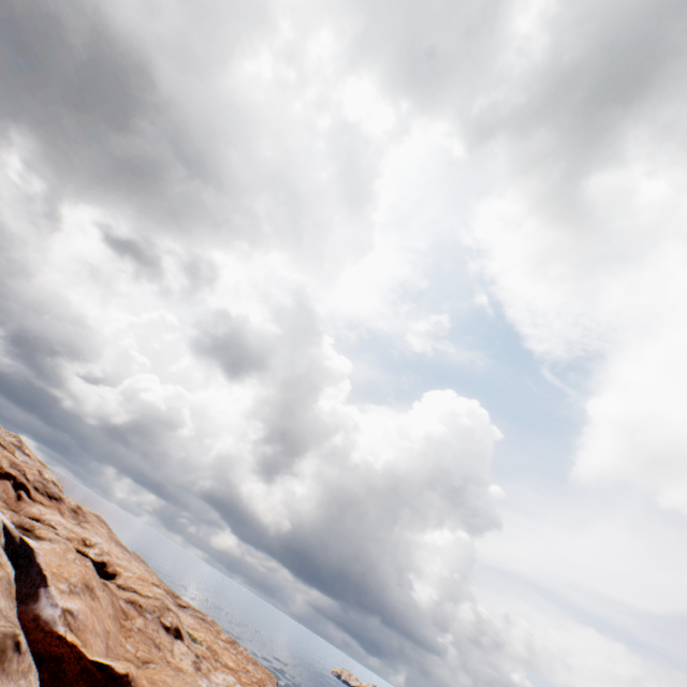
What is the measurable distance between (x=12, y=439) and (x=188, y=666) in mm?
46407

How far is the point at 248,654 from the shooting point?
166 feet

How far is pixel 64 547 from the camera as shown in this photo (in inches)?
1029

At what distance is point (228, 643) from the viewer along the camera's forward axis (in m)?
49.6

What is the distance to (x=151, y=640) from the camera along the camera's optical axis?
28.3 m

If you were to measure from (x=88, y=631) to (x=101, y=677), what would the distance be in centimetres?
378

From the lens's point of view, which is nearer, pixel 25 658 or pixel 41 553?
pixel 25 658

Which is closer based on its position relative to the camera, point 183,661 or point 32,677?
point 32,677

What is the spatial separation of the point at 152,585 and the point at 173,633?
6753 mm

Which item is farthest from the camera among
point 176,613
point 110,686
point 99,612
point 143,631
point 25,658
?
point 176,613

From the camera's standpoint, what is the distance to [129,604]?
2917cm

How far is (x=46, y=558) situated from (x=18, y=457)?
40.6 metres

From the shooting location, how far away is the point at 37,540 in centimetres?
2502

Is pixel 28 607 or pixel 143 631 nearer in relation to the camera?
pixel 28 607

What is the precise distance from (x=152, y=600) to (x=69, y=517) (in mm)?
21915

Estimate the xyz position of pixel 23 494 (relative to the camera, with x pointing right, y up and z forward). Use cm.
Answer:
(-3688, -1736, 3953)

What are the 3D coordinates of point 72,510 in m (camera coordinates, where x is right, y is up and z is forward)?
(-36.32, -22.37, 46.03)

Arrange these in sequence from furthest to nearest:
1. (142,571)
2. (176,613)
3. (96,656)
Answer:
(142,571) → (176,613) → (96,656)

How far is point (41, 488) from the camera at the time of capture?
4266 cm

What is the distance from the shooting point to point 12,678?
14578 millimetres

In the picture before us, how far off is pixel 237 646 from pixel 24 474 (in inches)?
1496

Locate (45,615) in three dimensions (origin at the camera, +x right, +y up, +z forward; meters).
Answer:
(-17.30, -15.81, 19.95)

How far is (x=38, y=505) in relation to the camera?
40594 mm
